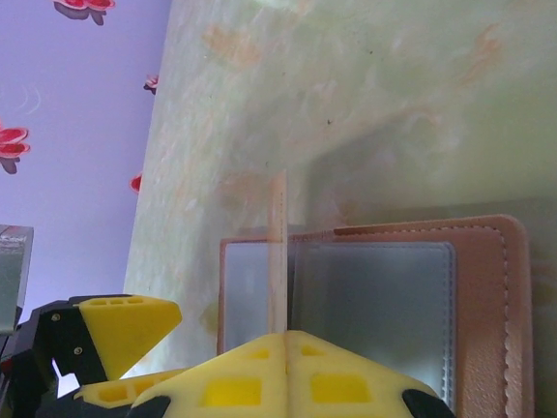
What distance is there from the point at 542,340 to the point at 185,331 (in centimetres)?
24.1

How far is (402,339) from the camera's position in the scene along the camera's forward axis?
9.5 cm

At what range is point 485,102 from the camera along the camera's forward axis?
0.305 feet

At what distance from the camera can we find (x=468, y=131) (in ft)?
0.315

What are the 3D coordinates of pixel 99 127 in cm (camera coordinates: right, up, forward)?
(-29.5, 13.5, 61.4)

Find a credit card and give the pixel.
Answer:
(278, 252)

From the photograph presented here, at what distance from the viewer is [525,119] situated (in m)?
0.084

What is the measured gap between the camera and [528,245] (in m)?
0.076

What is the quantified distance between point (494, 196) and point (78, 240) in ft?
2.087

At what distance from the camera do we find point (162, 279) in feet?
1.171

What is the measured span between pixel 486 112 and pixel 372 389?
2.78 inches

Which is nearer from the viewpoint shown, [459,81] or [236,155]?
[459,81]

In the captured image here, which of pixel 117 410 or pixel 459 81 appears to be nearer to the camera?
pixel 459 81

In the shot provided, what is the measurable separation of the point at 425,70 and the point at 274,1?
14.5 cm

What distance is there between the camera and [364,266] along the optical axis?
0.111 metres

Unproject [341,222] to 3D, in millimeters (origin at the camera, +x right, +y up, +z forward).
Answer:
(23, -5, 135)

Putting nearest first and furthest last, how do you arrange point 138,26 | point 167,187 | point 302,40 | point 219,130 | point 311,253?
point 311,253, point 302,40, point 219,130, point 167,187, point 138,26

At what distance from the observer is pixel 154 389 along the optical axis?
68mm
